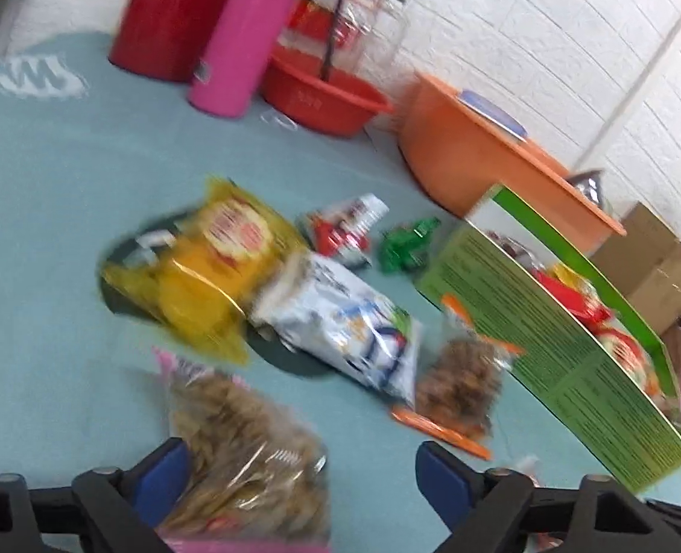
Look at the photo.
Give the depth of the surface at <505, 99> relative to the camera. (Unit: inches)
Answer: around 26.1 in
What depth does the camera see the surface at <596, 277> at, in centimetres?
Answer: around 45.1 cm
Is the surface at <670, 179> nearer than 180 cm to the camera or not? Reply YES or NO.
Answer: YES
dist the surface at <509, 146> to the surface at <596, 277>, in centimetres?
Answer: around 17.6 cm
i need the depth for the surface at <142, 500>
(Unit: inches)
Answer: around 3.6 in
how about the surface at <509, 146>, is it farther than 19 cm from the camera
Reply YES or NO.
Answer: YES
